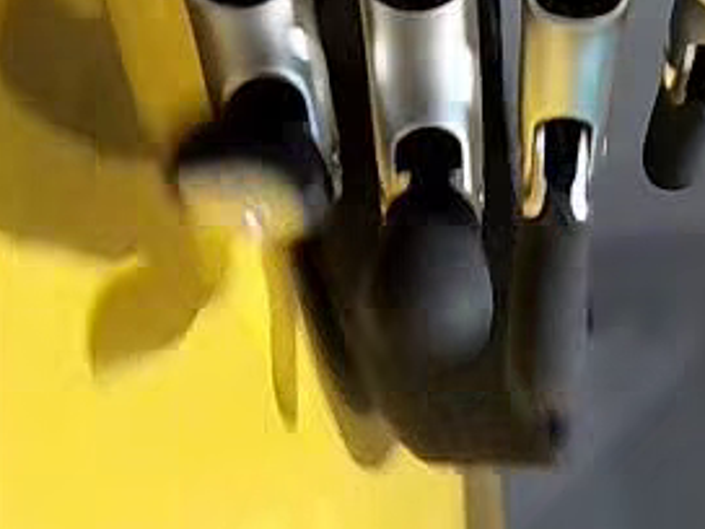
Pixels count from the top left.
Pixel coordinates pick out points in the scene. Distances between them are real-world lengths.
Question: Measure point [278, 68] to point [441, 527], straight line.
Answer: Roughly 16.5 cm

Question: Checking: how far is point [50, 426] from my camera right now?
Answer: Roughly 8.9 cm

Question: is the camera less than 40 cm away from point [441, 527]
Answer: Yes

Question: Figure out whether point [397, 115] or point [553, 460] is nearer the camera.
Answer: Point [397, 115]

